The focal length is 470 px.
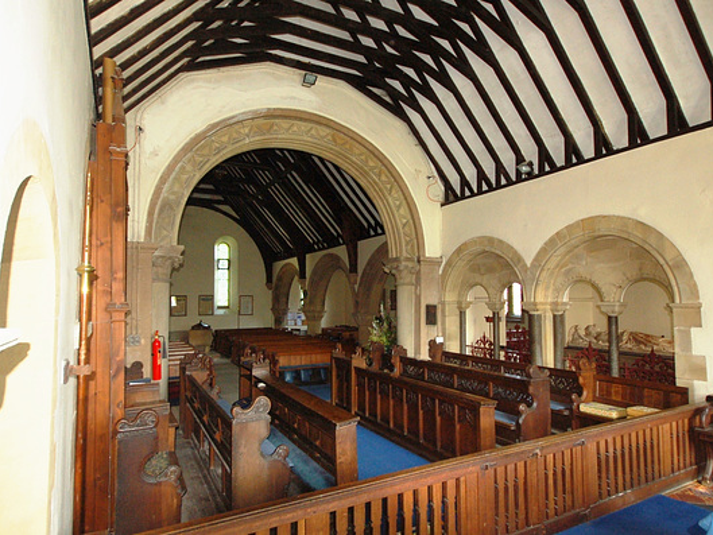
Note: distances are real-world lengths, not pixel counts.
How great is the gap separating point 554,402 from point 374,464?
2.39 meters

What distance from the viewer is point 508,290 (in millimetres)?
13616

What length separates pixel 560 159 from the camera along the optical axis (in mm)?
6549

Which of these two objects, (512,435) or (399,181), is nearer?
(512,435)

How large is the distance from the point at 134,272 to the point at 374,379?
3522 mm

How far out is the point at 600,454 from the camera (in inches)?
126

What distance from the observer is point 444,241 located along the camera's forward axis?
341 inches

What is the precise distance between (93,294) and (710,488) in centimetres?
494

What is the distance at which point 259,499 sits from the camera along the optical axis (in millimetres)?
3027

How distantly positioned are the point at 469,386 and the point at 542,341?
2416 mm

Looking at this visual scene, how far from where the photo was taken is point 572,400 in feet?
16.3

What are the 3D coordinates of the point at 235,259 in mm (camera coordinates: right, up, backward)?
(-4615, 311, -18089)

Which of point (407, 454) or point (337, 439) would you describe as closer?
point (337, 439)

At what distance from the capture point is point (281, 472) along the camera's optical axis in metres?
3.14

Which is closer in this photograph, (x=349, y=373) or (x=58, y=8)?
(x=58, y=8)

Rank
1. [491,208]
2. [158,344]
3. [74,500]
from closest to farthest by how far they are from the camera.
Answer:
1. [74,500]
2. [158,344]
3. [491,208]

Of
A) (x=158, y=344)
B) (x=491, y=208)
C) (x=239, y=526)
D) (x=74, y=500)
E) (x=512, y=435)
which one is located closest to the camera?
(x=239, y=526)

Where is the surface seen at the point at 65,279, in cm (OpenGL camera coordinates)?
(-143, -6, -236)

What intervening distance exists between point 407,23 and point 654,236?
3959mm

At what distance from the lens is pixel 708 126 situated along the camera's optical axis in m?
4.76

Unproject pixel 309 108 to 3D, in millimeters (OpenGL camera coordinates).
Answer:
(-760, 2593, -7660)

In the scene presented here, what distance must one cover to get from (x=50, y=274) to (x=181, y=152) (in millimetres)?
5223

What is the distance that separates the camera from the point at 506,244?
24.0 ft
